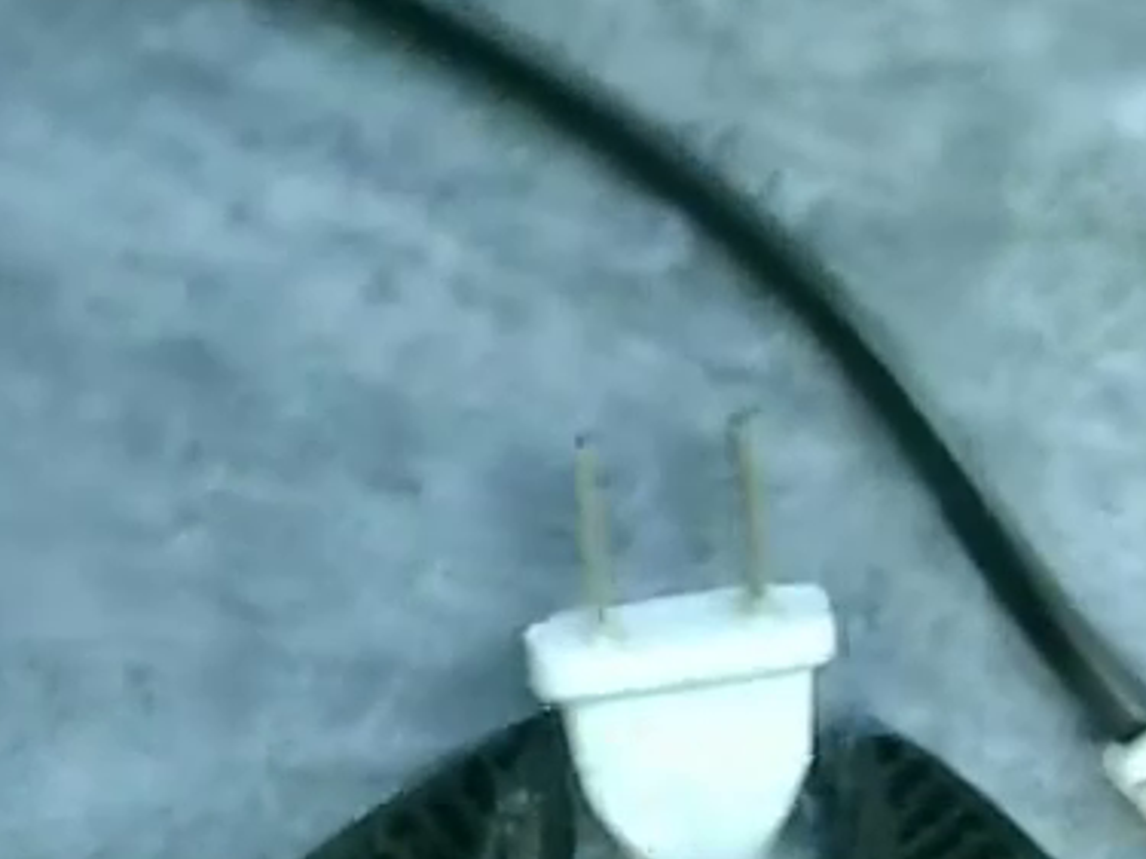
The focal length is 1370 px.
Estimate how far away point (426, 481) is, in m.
0.104
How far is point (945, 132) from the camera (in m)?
0.099
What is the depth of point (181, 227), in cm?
10.0
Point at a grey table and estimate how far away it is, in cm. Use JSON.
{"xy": [38, 389], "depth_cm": 10.2}
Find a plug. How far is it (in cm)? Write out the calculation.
Location: (679, 741)
Edge pixels: (581, 787), (813, 692)
Apparent span = √((813 − 581)² + (787 − 692)²) = 251 px
True span ≈ 1.8 cm
Distance = focal length × true span / apparent span = 1370 × 1.8 / 251 = 9.8 cm
